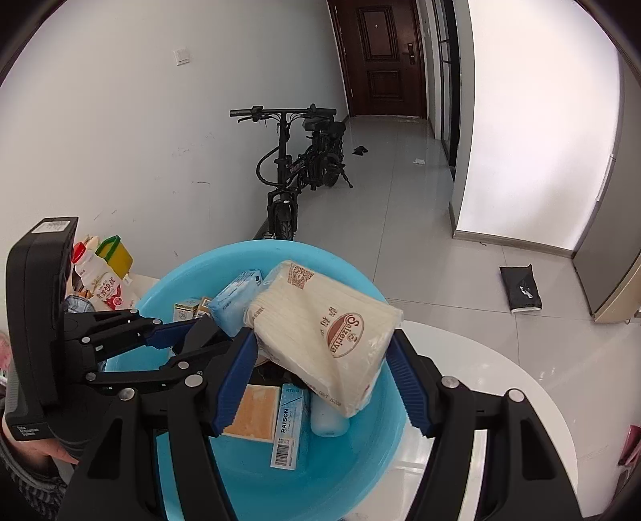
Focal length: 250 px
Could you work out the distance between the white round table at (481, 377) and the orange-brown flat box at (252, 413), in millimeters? 263 mm
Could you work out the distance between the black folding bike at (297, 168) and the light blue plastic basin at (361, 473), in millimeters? 1369 mm
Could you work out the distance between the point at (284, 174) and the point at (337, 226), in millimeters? 551 mm
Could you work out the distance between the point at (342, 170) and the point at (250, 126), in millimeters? 710 mm
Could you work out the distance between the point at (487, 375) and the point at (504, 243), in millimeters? 1402 mm
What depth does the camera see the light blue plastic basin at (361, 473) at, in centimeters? 11.2 cm
